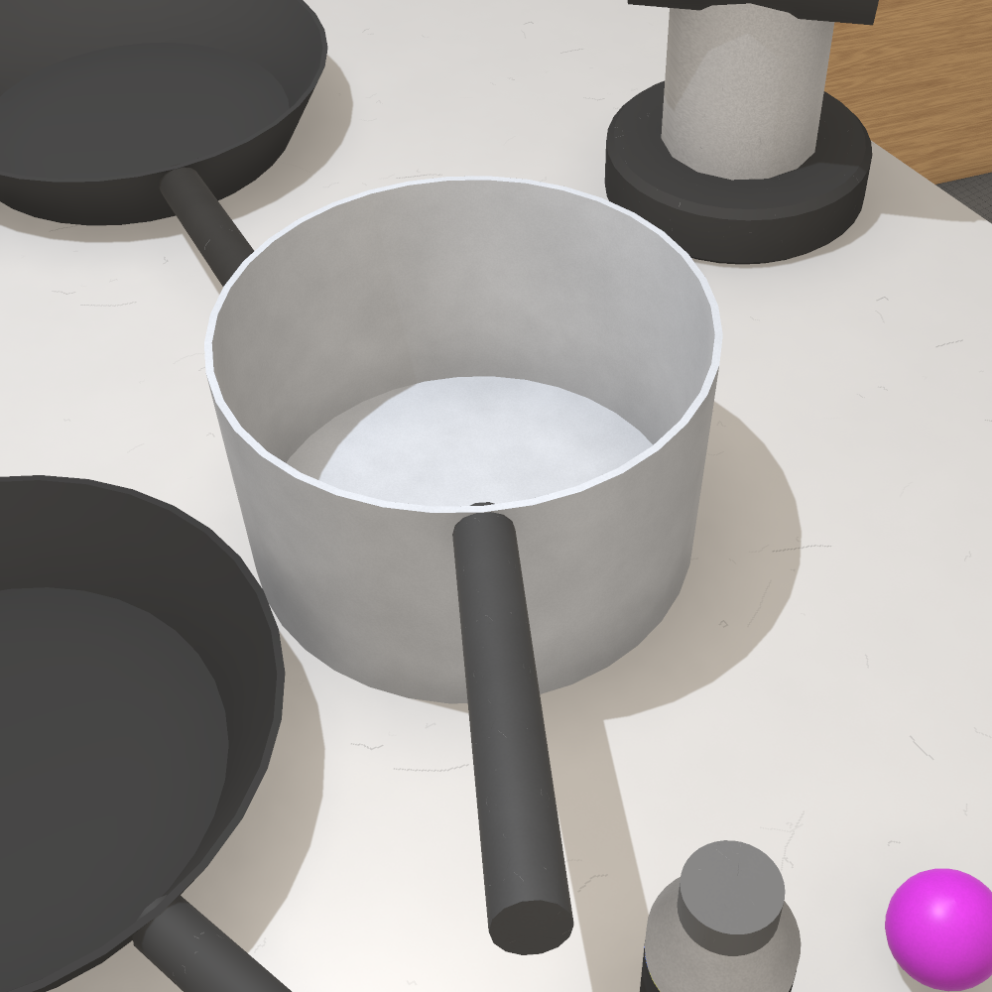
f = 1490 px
[request] Of the bottle at 722,926 and the ball at 941,929, which has the smaller depth?
[reply] bottle
[request] What distance separates the spot at 631,235 from the camera? [millimeters]
[reply] 631
[request] Does the pot at 468,406 lie beyond 400 mm of the camera?
[reply] Yep.
